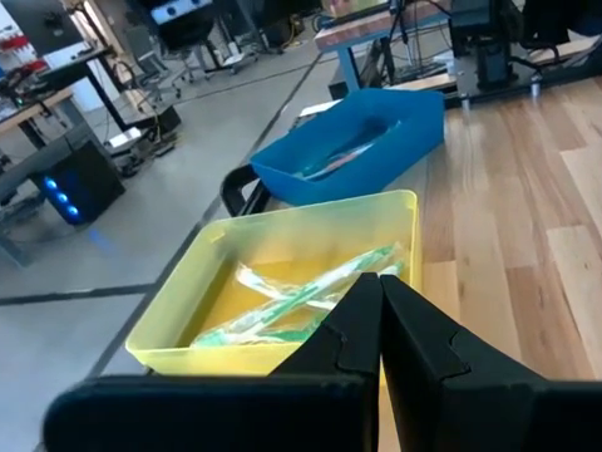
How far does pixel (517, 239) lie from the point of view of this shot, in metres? roughly 0.382 metres
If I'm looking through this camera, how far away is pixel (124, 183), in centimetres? roughly 376.4 centimetres
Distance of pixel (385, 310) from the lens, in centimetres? roughly 8.5 centimetres
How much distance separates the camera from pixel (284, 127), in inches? roughly 137.7 inches
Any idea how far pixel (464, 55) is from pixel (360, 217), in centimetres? roughly 48.6 centimetres
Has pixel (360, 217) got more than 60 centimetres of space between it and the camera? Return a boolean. false
